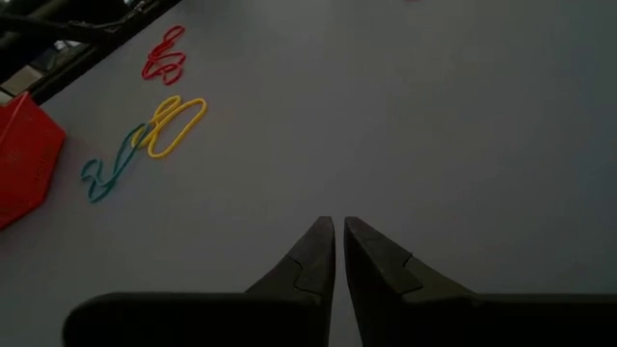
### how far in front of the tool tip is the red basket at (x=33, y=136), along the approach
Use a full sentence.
Ignoring sideways offset, the red basket at (x=33, y=136) is ahead of the fingertips along the approach axis by 0.233 m.

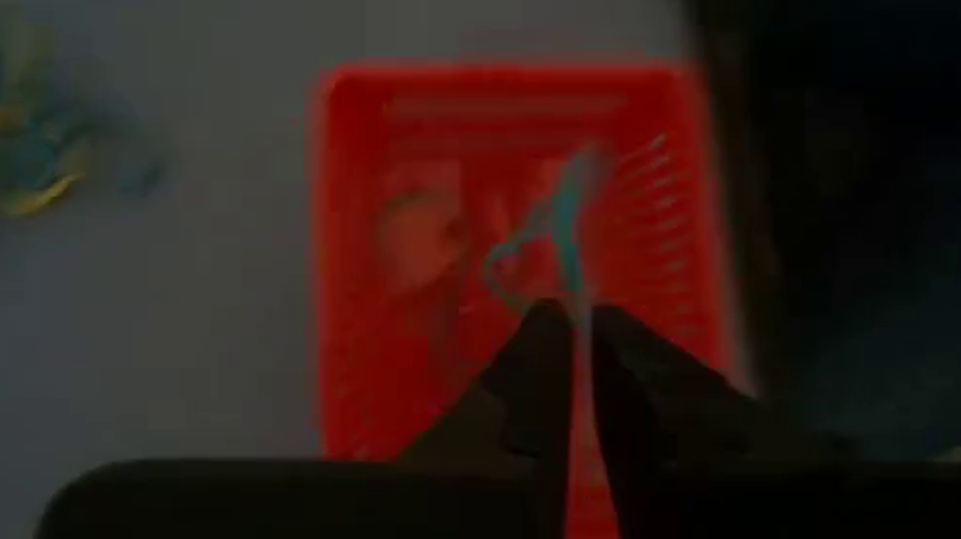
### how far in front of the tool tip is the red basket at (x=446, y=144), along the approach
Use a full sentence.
Ignoring sideways offset, the red basket at (x=446, y=144) is ahead of the fingertips along the approach axis by 0.120 m.

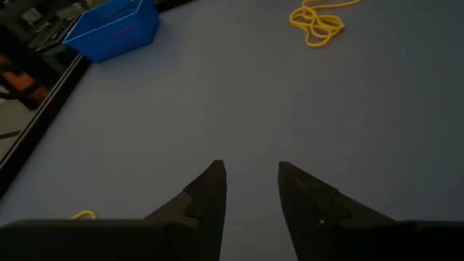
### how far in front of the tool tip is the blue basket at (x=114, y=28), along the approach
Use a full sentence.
Ignoring sideways offset, the blue basket at (x=114, y=28) is ahead of the fingertips along the approach axis by 0.308 m.

